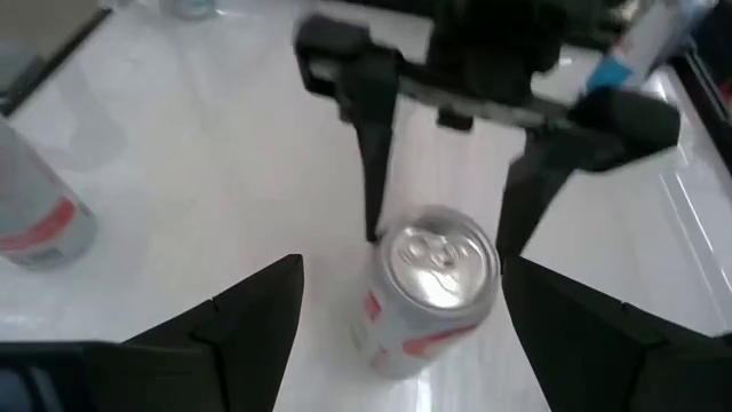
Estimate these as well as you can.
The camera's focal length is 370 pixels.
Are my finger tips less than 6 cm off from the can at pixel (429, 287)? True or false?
True.
